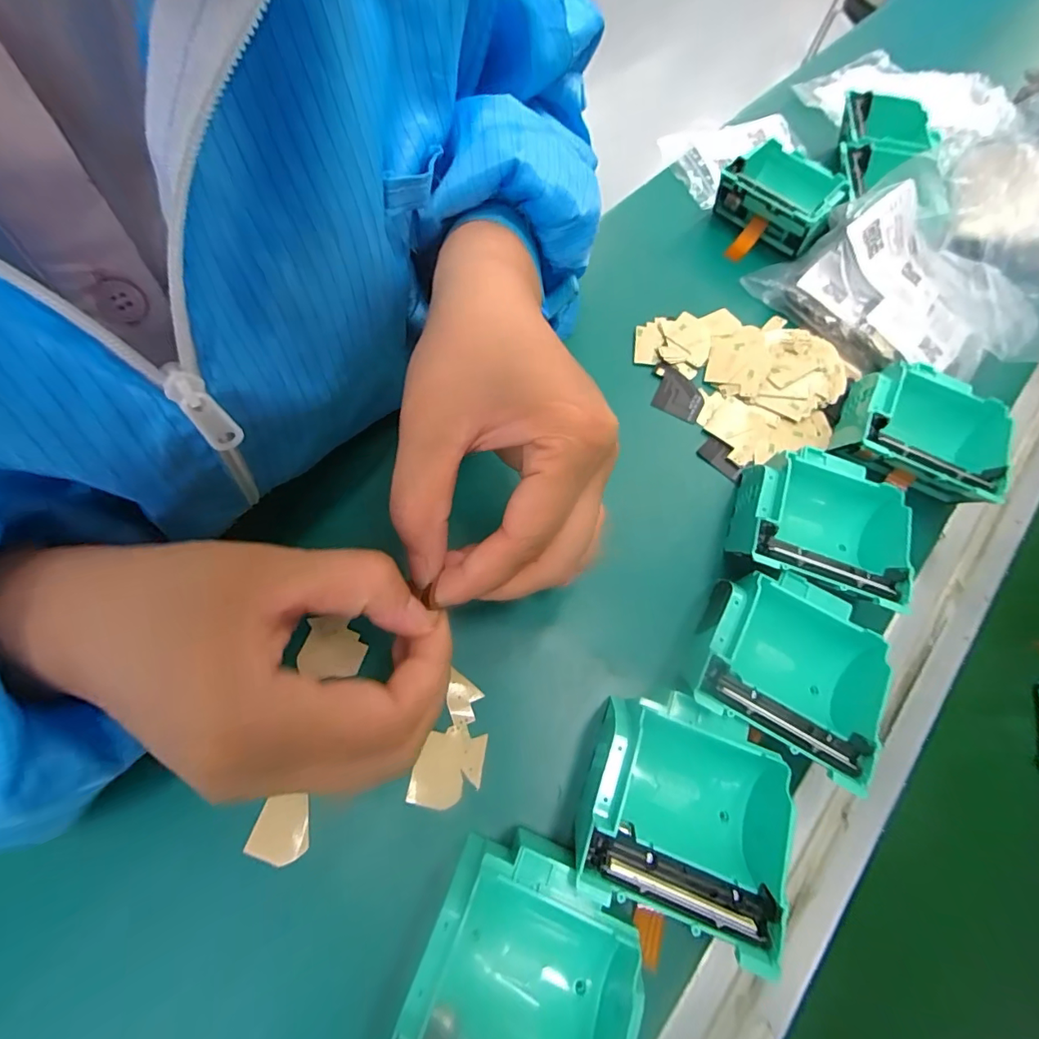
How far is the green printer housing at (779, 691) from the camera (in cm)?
22.8
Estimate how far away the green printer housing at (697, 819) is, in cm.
20.2
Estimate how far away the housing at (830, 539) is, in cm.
25.6
